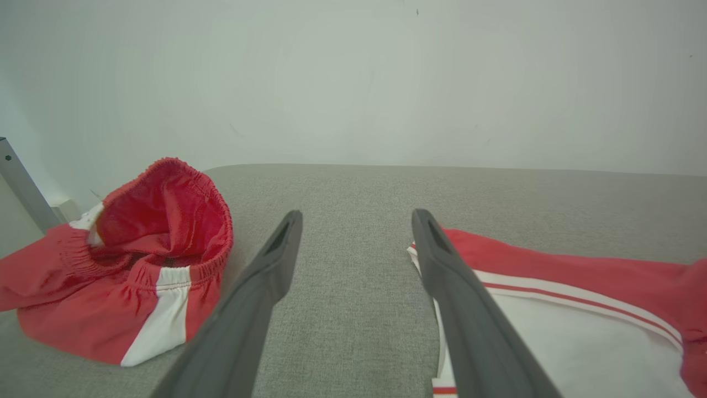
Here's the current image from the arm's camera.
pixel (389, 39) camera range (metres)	0.51
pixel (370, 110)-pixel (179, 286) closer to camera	pixel (179, 286)
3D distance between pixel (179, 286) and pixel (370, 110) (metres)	0.50
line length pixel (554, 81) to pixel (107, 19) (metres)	0.92
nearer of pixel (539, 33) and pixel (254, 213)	pixel (254, 213)
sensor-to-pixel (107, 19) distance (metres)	0.51
